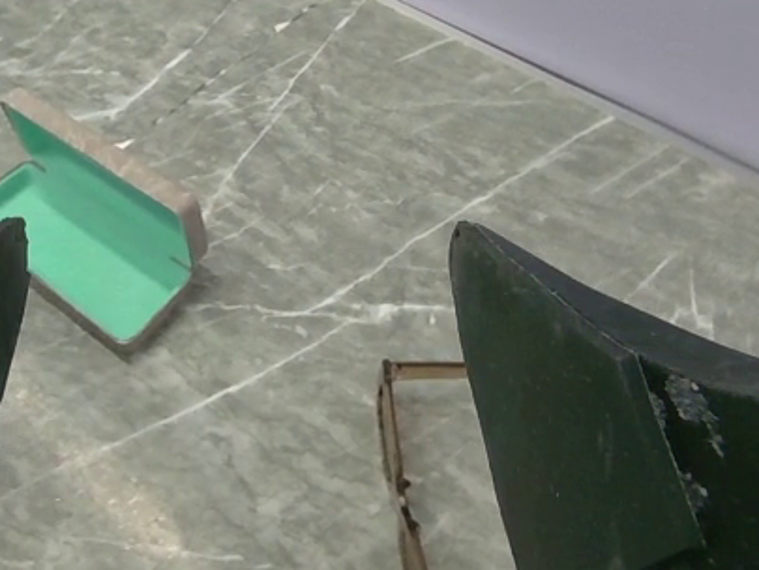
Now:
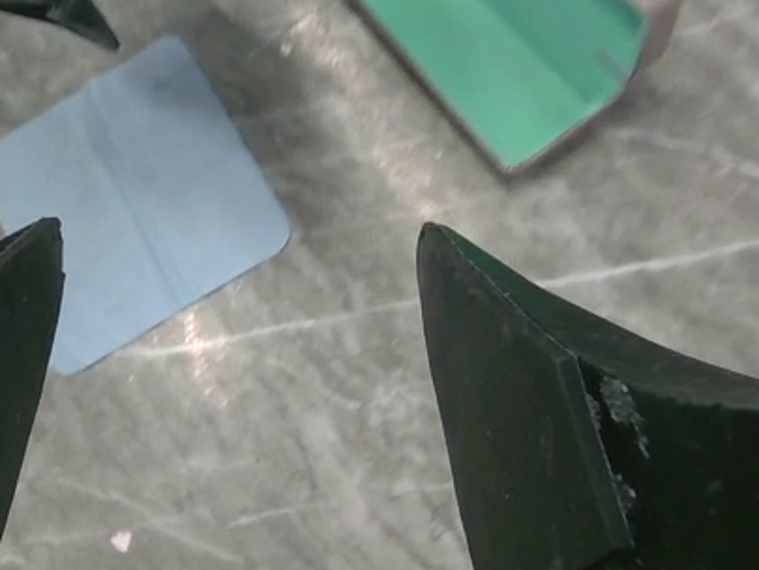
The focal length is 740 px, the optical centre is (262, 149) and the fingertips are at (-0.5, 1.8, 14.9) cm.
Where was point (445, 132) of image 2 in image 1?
[77, 333]
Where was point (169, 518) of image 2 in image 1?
out of view
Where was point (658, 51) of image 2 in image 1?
[202, 245]
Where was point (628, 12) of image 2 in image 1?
[171, 217]
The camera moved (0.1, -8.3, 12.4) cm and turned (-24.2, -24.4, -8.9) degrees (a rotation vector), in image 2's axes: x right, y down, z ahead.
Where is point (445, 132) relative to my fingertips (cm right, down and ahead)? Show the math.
Same point in image 1: (77, 333)
Lens distortion: small
With the camera's turn undone = (77, 333) rotated by (24.2, 24.4, 8.9) degrees = (400, 6)
Shift in y = 6 - 132 = -126 px
Pixels from centre = 6 - 149 = -143 px
Depth = (focal length × move down - pixels from centre × move ahead) / shift = (740 × (-8.3) - (-143) × 12.4) / (-126) = (-6142 - (-1773.2)) / (-126) = -4368.8 / (-126) = 34.7 cm
Right of the camera = (x - centre x) × depth / focal length = (445 - 262) × 34.7 / 740 = 8.6 cm
Down from the camera = (y - centre y) × depth / focal length = (132 - 149) × 34.7 / 740 = -0.8 cm
Offset = (right, down, depth) - fingertips = (8.6, -0.8, 34.7) - (-0.5, 1.8, 14.9) = (9.1, -2.6, 19.8) cm
Between the fingers? no
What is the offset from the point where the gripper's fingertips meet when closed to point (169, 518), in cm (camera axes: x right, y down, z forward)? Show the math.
Same point in image 1: out of view, so can't triangulate
Estimated depth ≈ 32.1 cm
Right of the camera = (x - centre x) × depth / focal length = (169 - 262) × 32.1 / 740 = -4.0 cm
Down from the camera = (y - centre y) × depth / focal length = (518 - 149) × 32.1 / 740 = 16.0 cm
Offset = (right, down, depth) - fingertips = (-4.0, 16.0, 32.1) - (-0.5, 1.8, 14.9) = (-3.5, 14.2, 17.2) cm
Between the fingers? no
